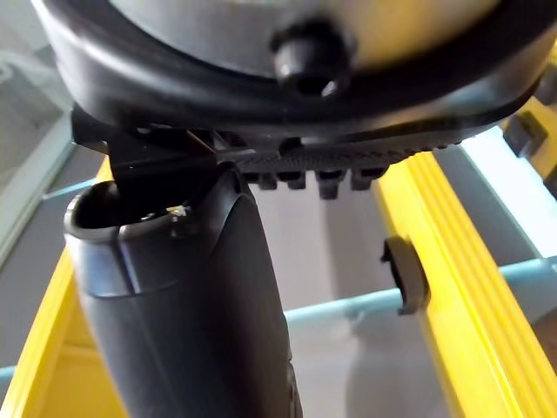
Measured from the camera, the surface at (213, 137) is 7.5 centimetres away.
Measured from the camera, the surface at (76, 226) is 6.1 centimetres away.
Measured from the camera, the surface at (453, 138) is 7.0 centimetres away.
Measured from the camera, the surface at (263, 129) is 6.3 centimetres away.
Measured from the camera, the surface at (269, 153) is 8.5 centimetres away.
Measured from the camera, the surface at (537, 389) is 23.7 centimetres away.
